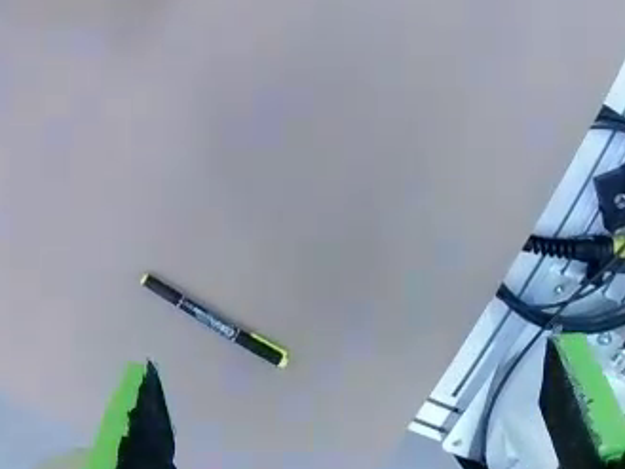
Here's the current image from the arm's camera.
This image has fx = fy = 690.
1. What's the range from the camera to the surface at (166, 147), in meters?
I'd estimate 0.497 meters.
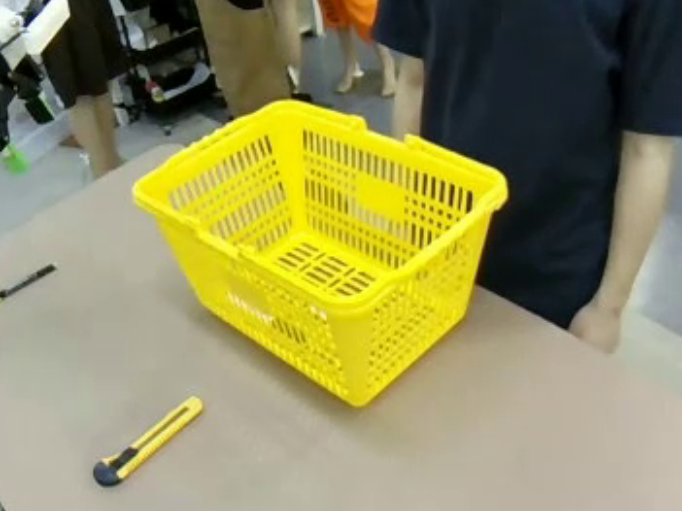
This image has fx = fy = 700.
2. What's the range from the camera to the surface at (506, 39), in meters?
I'd estimate 0.783 meters.
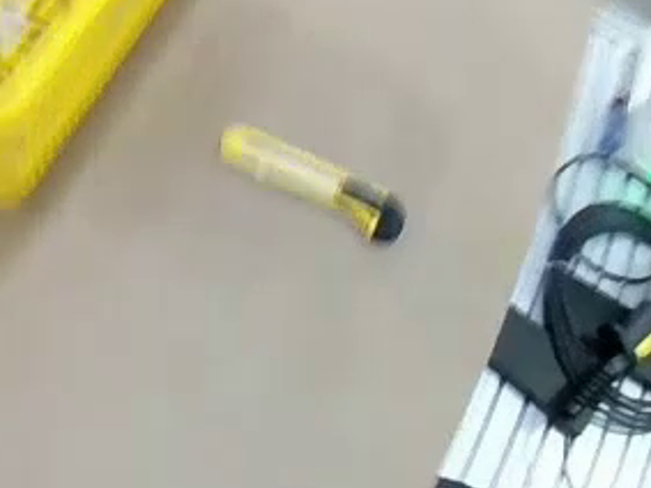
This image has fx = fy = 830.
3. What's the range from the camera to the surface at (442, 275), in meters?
I'd estimate 0.611 meters.
